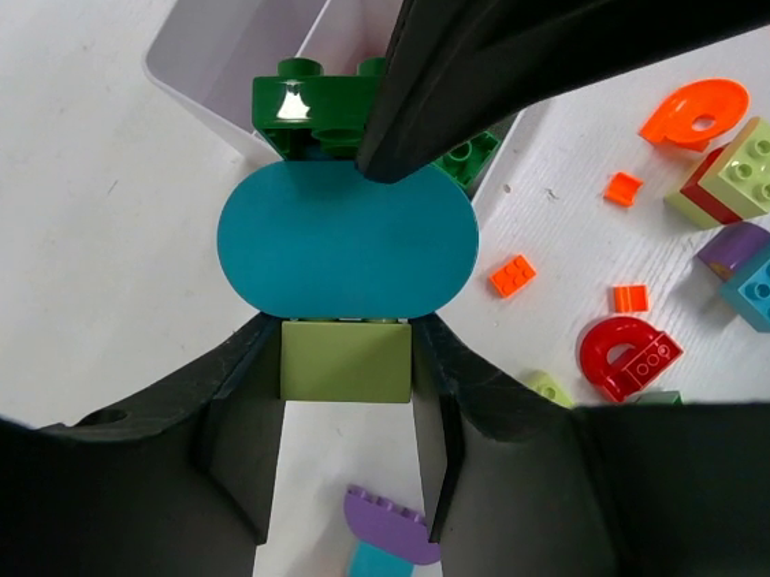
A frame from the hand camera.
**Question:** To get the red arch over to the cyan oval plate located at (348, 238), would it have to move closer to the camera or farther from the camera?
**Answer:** closer

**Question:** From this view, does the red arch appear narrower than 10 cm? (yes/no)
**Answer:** yes

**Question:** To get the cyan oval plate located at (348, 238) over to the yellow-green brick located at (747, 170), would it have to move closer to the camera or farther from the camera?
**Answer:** farther

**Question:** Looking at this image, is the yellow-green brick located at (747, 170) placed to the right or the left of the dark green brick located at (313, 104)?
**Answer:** right

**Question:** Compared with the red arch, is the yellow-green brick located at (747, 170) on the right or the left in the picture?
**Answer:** right

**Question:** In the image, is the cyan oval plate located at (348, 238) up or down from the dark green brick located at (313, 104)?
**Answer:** down

